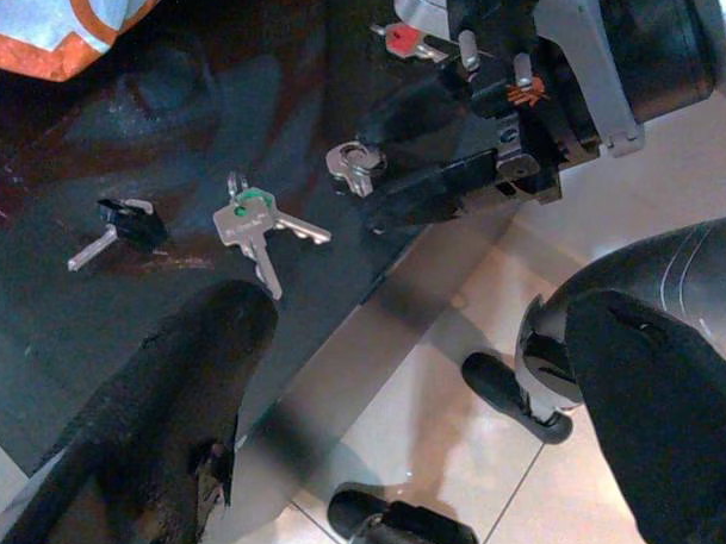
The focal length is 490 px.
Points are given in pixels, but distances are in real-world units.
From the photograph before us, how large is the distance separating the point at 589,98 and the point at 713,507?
11.1cm

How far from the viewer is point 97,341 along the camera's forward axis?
218 millimetres

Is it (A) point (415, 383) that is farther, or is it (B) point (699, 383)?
(A) point (415, 383)

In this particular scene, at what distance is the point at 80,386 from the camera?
21.1 centimetres

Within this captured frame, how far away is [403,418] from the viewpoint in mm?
714

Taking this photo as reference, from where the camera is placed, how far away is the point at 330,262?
23.3 cm

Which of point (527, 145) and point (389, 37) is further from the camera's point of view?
point (389, 37)

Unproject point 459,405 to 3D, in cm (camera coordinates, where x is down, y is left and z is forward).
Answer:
(20.1, -14.5, 72.2)

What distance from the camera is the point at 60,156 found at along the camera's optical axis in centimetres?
25.7

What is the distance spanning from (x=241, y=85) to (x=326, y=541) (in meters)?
0.593

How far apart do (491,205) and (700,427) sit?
12.3 cm

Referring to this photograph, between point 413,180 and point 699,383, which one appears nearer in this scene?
point 699,383

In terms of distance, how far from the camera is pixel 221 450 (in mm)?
76

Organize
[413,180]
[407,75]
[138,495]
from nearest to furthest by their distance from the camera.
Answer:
[138,495] → [413,180] → [407,75]

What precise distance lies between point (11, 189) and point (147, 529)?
9.99 inches

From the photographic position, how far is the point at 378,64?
0.277m

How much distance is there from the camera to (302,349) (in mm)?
220

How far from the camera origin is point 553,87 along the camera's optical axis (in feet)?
0.478

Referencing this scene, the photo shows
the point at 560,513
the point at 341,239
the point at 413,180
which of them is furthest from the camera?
the point at 560,513

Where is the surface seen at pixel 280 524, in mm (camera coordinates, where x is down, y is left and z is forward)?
(340, 110, 648)

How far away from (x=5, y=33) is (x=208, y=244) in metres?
0.149

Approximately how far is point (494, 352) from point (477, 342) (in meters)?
0.030

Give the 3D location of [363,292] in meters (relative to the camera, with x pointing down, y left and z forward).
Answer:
(0.010, 0.000, 0.230)
